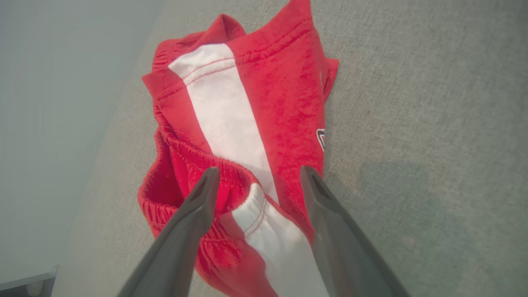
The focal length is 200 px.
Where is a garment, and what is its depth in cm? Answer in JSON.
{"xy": [239, 86], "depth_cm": 12.7}
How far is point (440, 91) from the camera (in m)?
0.128
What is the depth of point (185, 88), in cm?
13.0
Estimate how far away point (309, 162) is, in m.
0.130
